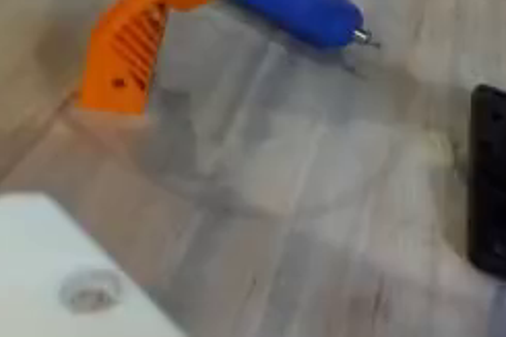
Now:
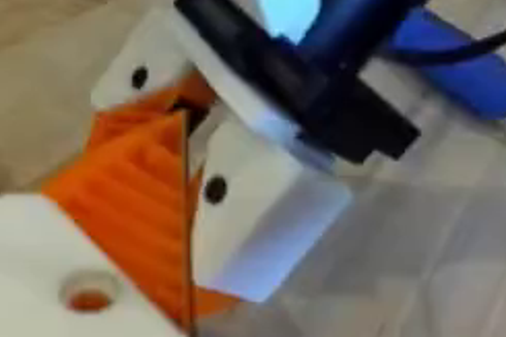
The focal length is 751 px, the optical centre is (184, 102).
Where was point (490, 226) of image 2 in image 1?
[345, 156]
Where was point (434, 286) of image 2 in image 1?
[300, 227]
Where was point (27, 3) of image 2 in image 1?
out of view
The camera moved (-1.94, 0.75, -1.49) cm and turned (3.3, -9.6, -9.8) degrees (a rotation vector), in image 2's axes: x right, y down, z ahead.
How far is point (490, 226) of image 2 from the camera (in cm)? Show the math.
Match in image 1: (345, 156)
Lens distortion: small
Without the rotation = (345, 156) rotated by (-3.3, 9.6, 9.8) degrees = (468, 243)
Parallax in x = 468 - 490 = -22 px
Pixels from centre = 468 - 184 = 284 px
Depth = (focal length * move right - pixels from centre * move ahead) / parallax = (751 * (-1.94) - 284 * (-1.49)) / (-22) = (-1456.94 - (-423.16)) / (-22) = -1033.78 / (-22) = 47.0 cm
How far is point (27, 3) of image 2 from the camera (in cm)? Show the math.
Match in image 1: out of view, so can't triangulate
Estimated depth: about 52.6 cm
